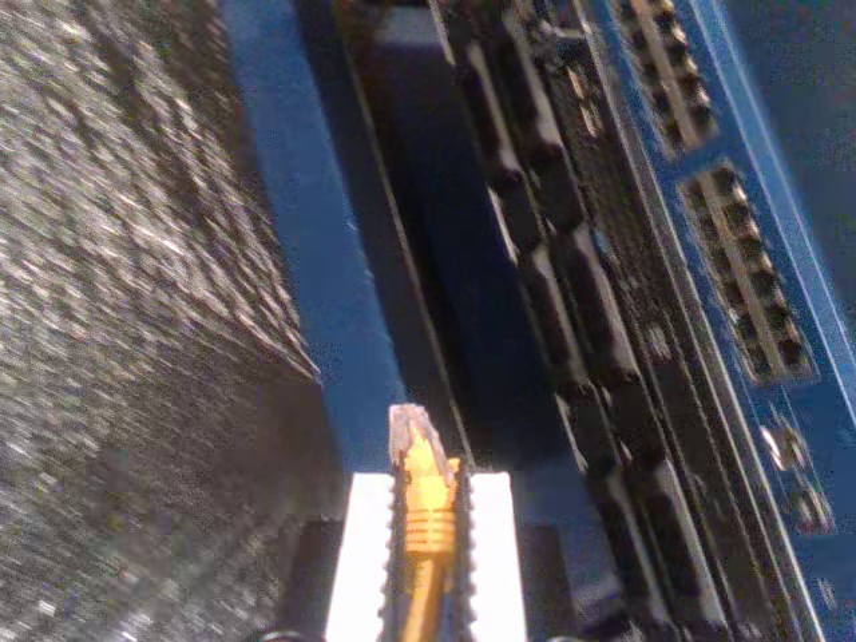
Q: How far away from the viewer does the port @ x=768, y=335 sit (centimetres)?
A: Approximately 31.4 centimetres.
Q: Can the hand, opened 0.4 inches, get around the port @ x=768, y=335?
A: No.
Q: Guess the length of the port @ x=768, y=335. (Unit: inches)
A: Approximately 3.4 inches.
